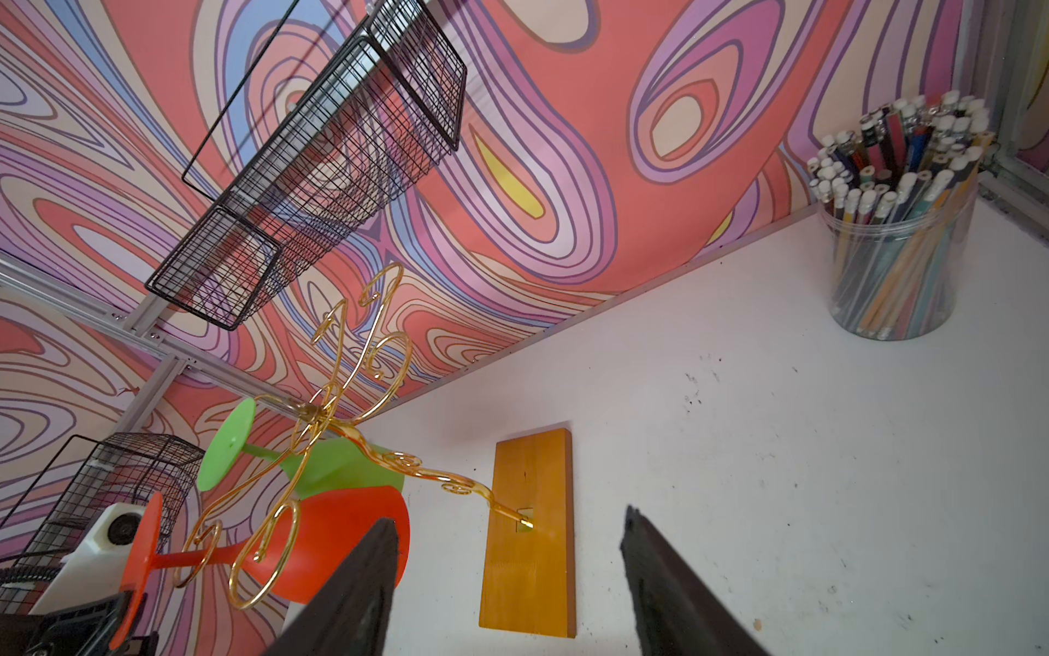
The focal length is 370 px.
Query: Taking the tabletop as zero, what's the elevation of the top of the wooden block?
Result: about 2.1 centimetres
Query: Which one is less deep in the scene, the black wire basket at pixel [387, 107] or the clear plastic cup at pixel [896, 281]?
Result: the clear plastic cup
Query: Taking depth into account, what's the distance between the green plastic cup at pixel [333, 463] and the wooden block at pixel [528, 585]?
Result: about 25.5 centimetres
